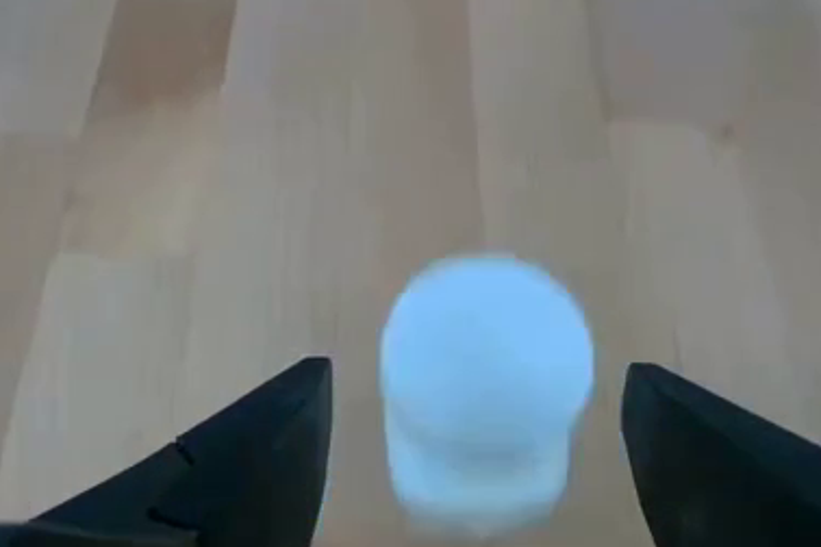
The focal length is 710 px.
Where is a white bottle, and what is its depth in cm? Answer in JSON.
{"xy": [485, 389], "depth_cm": 12.1}
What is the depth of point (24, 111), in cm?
25.3
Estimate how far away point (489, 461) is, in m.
0.121
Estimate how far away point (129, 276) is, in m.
0.224
